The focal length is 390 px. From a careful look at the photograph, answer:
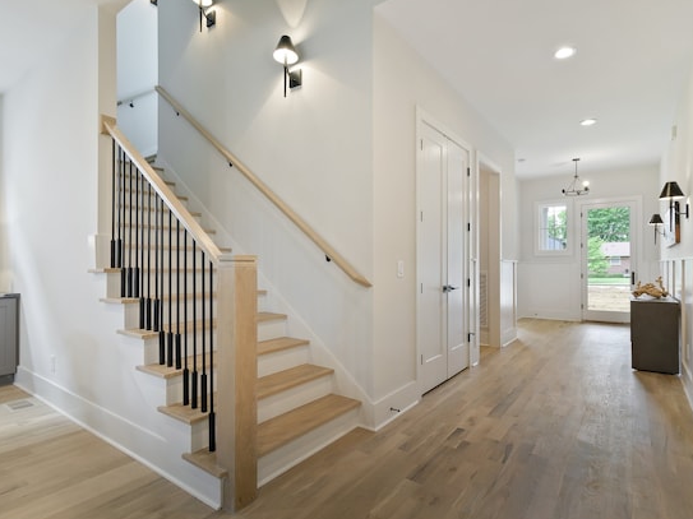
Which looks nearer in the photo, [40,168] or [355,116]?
[355,116]

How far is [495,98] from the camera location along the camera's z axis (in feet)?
13.8

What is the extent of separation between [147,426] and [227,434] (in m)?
0.77

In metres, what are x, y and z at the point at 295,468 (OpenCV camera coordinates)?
(-0.28, 1.18, 2.22)

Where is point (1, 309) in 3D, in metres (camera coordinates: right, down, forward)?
(-3.16, 0.46, 3.68)

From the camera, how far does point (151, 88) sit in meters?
5.67

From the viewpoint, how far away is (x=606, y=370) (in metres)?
4.12

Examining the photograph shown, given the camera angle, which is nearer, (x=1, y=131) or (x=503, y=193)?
(x=1, y=131)

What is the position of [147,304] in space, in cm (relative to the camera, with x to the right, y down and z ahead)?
(-125, 28, 249)

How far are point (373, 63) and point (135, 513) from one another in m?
2.93

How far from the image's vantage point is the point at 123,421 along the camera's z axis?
2473mm

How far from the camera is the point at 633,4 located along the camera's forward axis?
8.73 ft

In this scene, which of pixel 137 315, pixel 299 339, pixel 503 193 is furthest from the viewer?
pixel 503 193

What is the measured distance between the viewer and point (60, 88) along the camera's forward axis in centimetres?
320

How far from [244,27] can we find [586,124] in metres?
4.26

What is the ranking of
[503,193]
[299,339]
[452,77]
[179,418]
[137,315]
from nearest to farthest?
[179,418], [137,315], [299,339], [452,77], [503,193]

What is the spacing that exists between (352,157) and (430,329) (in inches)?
64.7

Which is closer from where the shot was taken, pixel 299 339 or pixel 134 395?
pixel 134 395

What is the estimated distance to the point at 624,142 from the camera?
570 centimetres

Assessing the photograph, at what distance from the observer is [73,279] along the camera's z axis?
2985 mm

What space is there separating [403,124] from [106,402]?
2883mm

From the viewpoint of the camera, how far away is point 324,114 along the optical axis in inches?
117

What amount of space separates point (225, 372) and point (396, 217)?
168 centimetres
